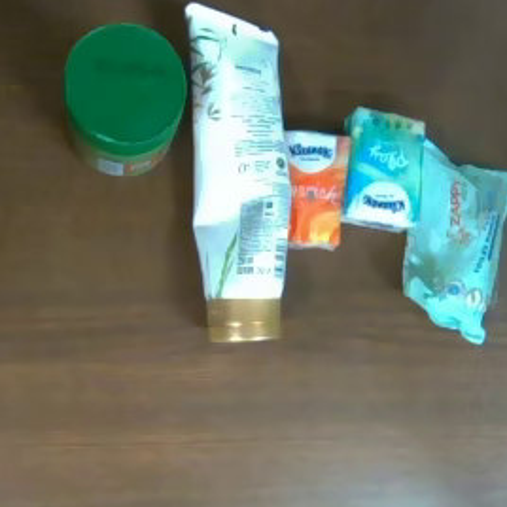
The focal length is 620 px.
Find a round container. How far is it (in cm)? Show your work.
Pixel: (125, 76)
Edge pixels: (67, 100), (184, 100)
Apparent size = 184 - 67 = 117 px
Real size ≈ 6.2 cm
Depth = focal length × real size / apparent size = 620 × 6.2 / 117 = 32.9 cm
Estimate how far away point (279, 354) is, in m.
0.434
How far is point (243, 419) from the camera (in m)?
0.431
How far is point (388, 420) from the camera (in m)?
0.449
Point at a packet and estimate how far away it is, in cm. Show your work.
Pixel: (453, 241)
Edge pixels: (437, 324), (471, 166)
Apparent size = √((471 - 437)² + (324 - 166)²) = 162 px
Real size ≈ 11.2 cm
Depth = focal length × real size / apparent size = 620 × 11.2 / 162 = 42.9 cm
